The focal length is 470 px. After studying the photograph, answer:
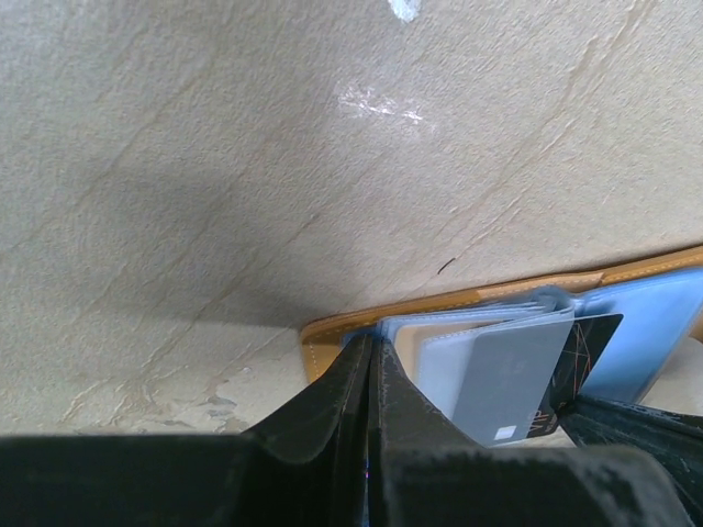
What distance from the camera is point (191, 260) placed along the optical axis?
4.64 inches

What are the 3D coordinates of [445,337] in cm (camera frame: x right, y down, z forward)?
(3.1, 2.5, 15.5)

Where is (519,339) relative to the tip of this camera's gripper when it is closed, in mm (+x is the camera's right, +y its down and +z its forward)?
(53, 2, 14)

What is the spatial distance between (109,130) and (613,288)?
6.21 inches

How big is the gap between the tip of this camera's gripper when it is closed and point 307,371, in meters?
0.027

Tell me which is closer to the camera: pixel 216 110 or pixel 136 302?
pixel 216 110

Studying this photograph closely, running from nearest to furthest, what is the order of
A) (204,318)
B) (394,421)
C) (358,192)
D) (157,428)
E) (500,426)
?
1. (394,421)
2. (358,192)
3. (204,318)
4. (157,428)
5. (500,426)

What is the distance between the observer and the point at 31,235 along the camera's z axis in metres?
0.105

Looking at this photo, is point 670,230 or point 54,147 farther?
point 670,230

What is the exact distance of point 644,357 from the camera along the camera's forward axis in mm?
190

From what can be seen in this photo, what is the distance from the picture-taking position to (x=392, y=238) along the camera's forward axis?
0.414ft

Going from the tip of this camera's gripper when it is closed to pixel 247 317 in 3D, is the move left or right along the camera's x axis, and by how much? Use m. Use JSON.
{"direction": "left", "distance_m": 0.036}

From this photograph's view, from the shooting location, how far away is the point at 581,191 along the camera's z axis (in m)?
0.128

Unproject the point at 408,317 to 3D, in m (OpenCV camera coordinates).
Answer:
(0.018, 0.017, 0.147)

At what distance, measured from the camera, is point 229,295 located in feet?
0.423

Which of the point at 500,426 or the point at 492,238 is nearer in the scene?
the point at 492,238

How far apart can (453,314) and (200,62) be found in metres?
0.101

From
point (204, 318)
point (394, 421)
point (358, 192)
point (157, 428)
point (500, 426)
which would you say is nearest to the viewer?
point (394, 421)

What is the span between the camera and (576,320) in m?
0.163

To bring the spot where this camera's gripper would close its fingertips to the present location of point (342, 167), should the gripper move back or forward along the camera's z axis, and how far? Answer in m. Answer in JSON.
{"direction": "back", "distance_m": 0.041}

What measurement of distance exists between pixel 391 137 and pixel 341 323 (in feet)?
0.205

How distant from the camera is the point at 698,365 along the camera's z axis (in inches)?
9.38

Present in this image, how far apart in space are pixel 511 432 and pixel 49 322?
0.557 feet

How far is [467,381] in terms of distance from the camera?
0.556 ft

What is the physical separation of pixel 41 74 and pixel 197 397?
0.107 meters

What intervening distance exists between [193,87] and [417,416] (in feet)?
0.236

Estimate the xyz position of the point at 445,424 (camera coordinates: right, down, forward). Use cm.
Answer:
(1.6, 2.6, 7.6)
